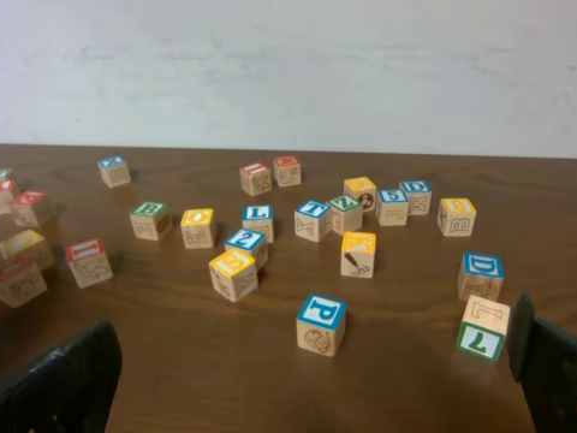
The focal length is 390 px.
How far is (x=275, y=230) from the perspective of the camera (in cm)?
43.4

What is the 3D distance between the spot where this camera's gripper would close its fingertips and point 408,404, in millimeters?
197

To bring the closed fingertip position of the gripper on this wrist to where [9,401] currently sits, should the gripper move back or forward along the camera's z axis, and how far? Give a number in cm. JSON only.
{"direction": "back", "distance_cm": 2.9}

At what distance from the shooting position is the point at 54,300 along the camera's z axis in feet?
1.173

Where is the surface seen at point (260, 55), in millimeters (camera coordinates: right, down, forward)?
(-39, -229, 558)

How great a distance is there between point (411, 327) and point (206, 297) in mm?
177

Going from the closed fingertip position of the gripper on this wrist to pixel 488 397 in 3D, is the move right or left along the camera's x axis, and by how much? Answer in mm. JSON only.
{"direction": "right", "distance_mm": 129}

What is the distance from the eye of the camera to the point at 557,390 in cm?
7.9

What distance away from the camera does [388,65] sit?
1.767 feet

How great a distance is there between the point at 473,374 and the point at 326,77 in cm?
43.5

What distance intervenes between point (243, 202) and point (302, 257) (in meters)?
0.134

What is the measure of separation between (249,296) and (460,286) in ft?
0.609

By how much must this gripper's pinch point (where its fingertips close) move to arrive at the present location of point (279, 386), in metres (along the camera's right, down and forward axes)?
(-0.012, 0.083, 0.176)

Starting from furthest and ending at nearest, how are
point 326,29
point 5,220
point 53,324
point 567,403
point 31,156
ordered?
1. point 31,156
2. point 326,29
3. point 5,220
4. point 53,324
5. point 567,403

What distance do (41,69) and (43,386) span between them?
693mm

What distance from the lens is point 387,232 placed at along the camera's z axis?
42.2 cm

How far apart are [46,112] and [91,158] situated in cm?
12.0

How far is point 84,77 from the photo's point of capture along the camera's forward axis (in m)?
0.616

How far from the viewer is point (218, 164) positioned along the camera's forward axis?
0.593 m

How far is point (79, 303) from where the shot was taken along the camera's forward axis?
1.152 feet

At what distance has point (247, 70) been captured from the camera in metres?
0.572

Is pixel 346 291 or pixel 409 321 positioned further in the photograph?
pixel 346 291

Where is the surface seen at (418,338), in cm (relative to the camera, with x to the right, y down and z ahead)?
(10.2, 9.5, 29.8)

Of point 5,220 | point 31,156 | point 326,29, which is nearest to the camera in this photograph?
point 5,220

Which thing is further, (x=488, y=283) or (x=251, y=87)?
(x=251, y=87)

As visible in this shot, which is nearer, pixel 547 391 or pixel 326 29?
pixel 547 391

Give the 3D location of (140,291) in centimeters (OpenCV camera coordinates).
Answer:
(-13.3, 6.8, 36.0)
